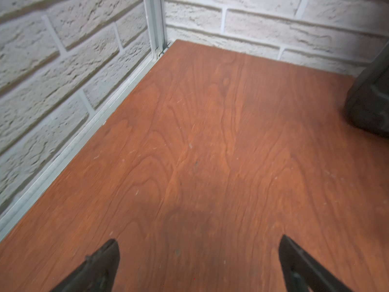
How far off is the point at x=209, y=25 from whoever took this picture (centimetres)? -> 37.1 centimetres.
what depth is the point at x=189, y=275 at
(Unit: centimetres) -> 13.8 centimetres.
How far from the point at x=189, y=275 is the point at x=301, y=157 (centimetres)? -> 18.6 centimetres.
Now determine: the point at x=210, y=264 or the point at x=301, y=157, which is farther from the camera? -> The point at x=301, y=157.
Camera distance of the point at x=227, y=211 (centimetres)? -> 17.0 centimetres.
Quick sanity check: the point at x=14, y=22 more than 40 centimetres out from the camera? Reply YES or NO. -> NO.
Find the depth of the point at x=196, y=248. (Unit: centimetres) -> 15.0 centimetres.
